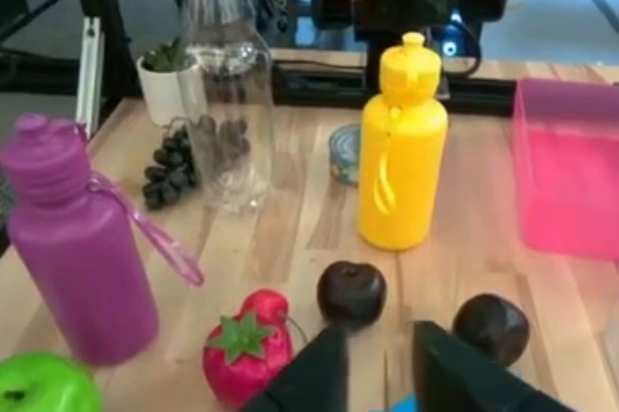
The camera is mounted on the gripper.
Question: I'm teleoperating. How do I nudge the gripper in its own frame to get to the green apple near (30, 403)? Round it.
Answer: left: 20 cm, down: 13 cm, forward: 17 cm

Question: In image terms, is the red strawberry near (248, 350) left of the end effector? True or false?
Answer: true

Question: Suppose you drive the end effector forward by 37 cm. Would you still come up short of the red strawberry near (248, 350)? True or false?
Answer: false

